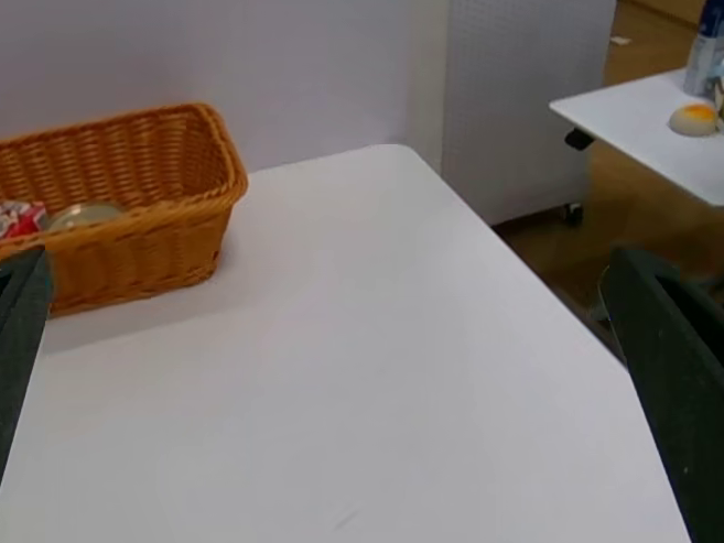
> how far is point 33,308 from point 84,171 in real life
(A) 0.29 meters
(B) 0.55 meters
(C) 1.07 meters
(B) 0.55 meters
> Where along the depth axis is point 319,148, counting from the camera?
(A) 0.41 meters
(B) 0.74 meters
(B) 0.74 meters
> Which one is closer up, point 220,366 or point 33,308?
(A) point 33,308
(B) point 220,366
(A) point 33,308
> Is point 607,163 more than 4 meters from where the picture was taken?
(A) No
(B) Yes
(A) No
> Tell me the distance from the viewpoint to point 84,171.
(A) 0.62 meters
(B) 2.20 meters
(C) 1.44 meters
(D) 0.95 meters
(A) 0.62 meters
